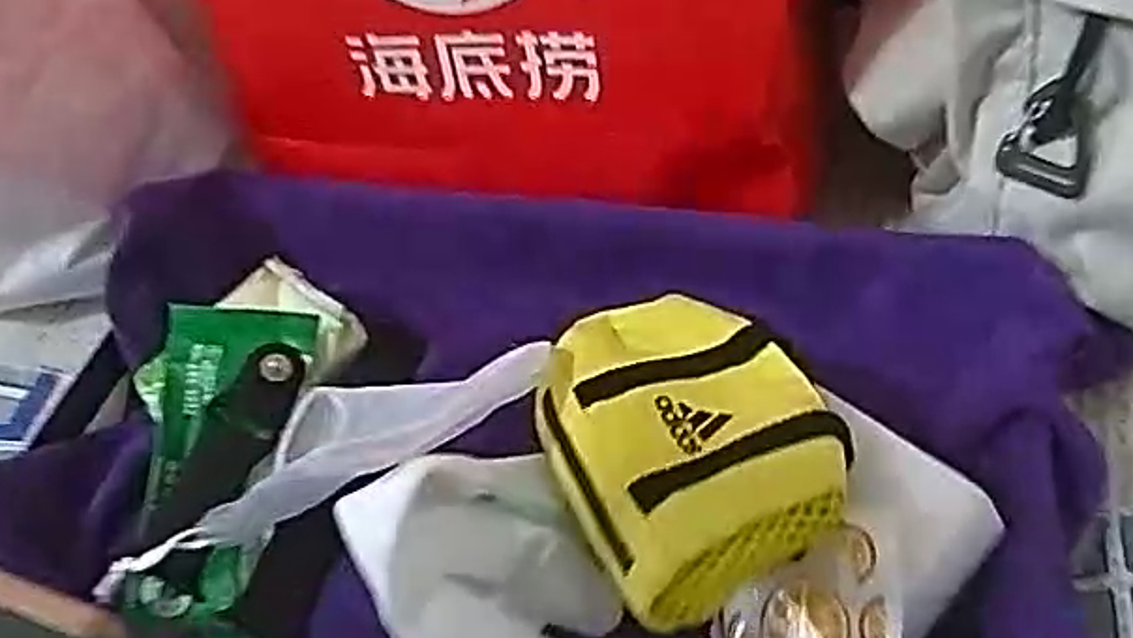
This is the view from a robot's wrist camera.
<question>In a horizontally flipped copy of this photo, is the yellow pouch to the right or left of the green packet at (179, 425)?</question>
<answer>left</answer>
<question>Splitting the picture with one vertical line so the yellow pouch and the green packet at (179, 425) land on different sides, which side gets the yellow pouch: left or right?</question>
<answer>right</answer>
